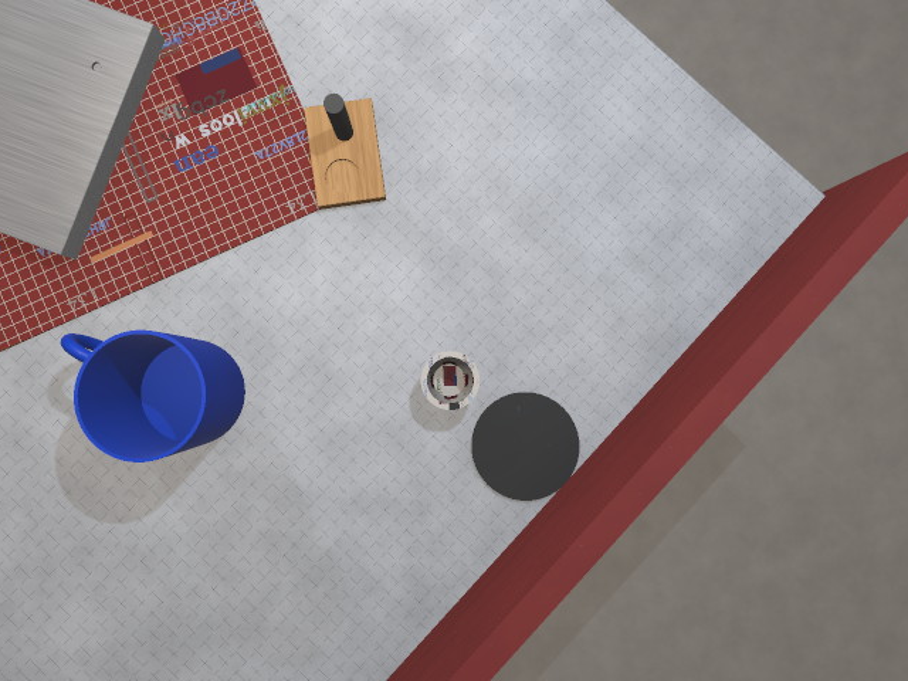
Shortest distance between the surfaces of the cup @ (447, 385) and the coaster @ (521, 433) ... 2.0 centimeters
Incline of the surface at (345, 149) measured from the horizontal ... 0°
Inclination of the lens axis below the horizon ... 87°
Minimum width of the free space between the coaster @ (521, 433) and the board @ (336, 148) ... 19.6 centimeters
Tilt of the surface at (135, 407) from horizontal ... 88°
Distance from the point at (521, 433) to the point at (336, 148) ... 28.8 centimeters
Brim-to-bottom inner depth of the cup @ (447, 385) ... 3.9 centimeters
